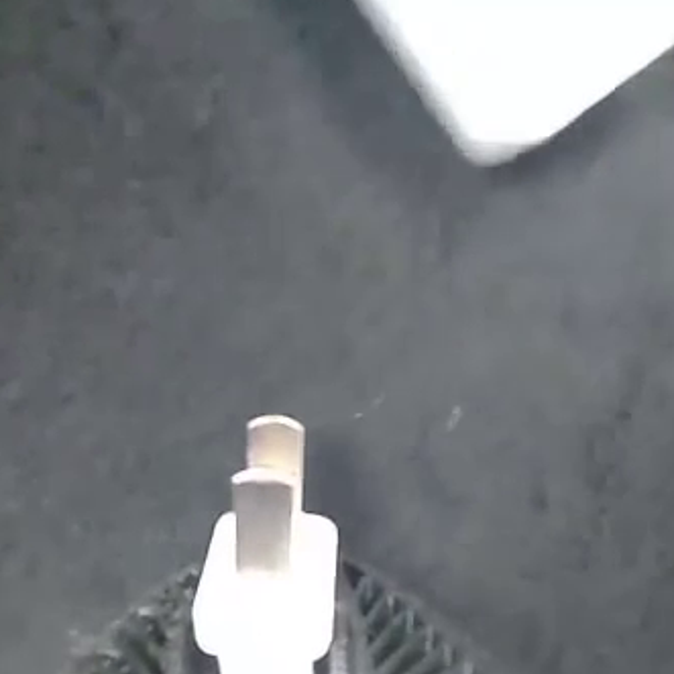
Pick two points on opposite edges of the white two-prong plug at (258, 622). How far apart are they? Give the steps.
True size: about 1.6 cm
Endpoints: (195, 617), (333, 628)
Size in the image = sqrt((333 - 195)^2 + (628 - 617)^2) = 138 px
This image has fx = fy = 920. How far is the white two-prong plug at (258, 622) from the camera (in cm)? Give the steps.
Depth = focal length * true size / size in the image = 920 * 1.6 / 138 = 10.7 cm
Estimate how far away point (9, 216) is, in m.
0.11
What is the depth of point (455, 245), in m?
0.12
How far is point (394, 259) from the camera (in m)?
0.12
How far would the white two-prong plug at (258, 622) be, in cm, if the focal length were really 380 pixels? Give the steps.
Depth = focal length * true size / size in the image = 380 * 1.6 / 138 = 4.4 cm
